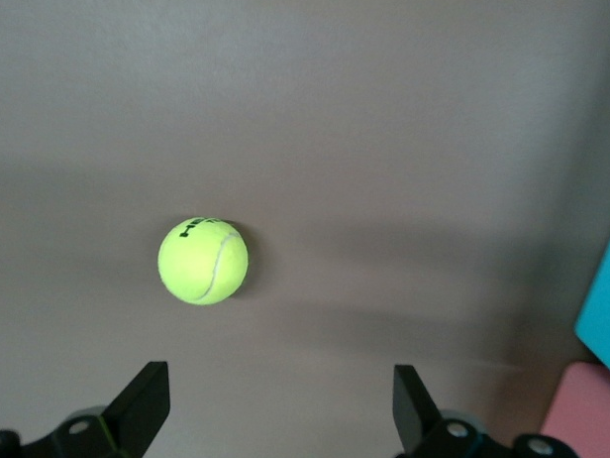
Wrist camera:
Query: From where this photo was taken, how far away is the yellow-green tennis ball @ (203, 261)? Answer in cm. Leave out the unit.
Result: 25.9
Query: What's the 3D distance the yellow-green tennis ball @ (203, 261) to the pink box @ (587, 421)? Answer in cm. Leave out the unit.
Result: 34.2
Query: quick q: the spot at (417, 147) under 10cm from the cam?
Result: nope
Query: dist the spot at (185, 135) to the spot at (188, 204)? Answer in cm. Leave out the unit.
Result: 5.5
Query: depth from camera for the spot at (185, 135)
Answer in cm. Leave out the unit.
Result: 30.1
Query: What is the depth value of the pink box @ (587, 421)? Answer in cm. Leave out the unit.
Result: 31.6
